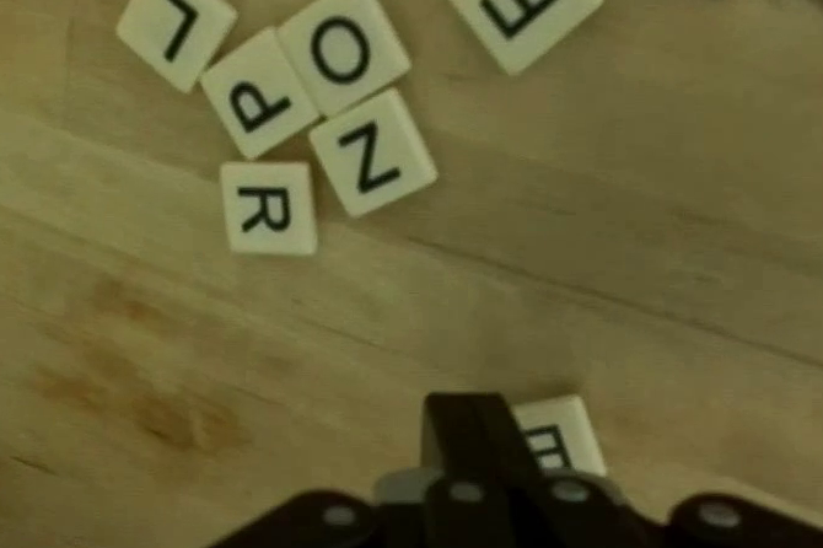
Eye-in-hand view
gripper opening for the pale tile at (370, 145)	0.8 inches
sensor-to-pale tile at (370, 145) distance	6.6 inches
